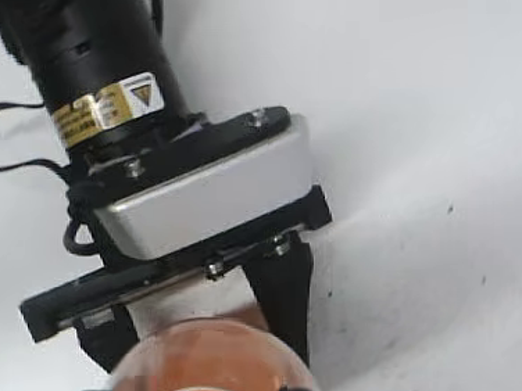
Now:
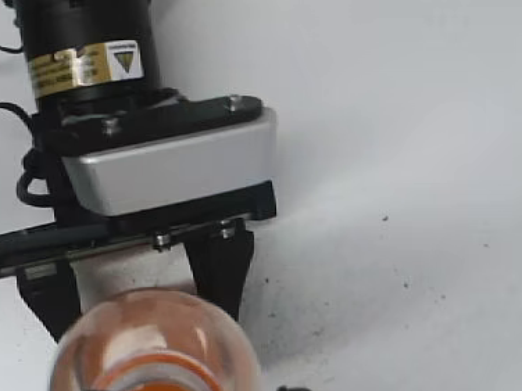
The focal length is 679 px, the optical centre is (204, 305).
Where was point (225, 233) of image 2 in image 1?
[280, 250]
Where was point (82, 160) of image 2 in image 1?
[112, 208]
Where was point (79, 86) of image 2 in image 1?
[103, 130]
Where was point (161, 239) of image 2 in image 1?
[213, 267]
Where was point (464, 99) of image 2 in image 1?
[517, 67]
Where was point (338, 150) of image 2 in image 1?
[386, 146]
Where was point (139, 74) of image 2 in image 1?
[160, 105]
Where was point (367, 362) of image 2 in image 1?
[453, 367]
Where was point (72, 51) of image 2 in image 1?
[90, 97]
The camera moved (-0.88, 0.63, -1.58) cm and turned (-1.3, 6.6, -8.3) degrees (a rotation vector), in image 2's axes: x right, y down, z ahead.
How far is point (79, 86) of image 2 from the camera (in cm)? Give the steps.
Match in image 1: (103, 130)
Lens distortion: small
Corrected for the turn = (103, 130) rotated by (1.3, -6.6, 8.3) degrees = (49, 91)
Parallax in x = 49 - 79 = -30 px
Pixels from centre = 49 - 204 = -155 px
Depth = (focal length * move right - pixels from centre * move ahead) / parallax = (679 * (-0.88) - (-155) * (-1.58)) / (-30) = (-597.52 - 244.9) / (-30) = -842.42 / (-30) = 28.1 cm
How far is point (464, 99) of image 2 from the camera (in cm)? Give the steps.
Match in image 1: (517, 67)
Lens distortion: small
Corrected for the turn = (517, 67) rotated by (1.3, -6.6, 8.3) degrees = (459, 102)
Parallax in x = 459 - 464 = -5 px, too small to triangulate
Depth ~ 36.4 cm
